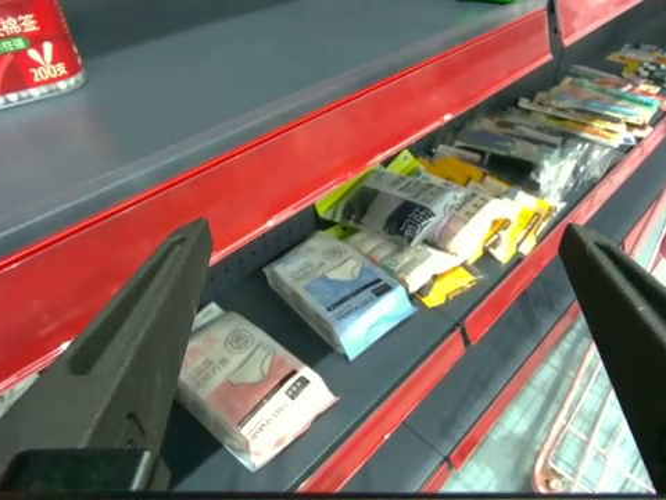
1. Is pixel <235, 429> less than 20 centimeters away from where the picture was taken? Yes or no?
No
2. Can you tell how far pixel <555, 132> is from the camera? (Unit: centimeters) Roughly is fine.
90
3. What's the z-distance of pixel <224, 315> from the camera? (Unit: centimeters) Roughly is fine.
62
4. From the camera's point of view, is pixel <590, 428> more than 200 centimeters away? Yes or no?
No
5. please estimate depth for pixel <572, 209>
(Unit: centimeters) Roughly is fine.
79
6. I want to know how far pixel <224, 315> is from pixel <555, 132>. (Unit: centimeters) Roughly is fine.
74
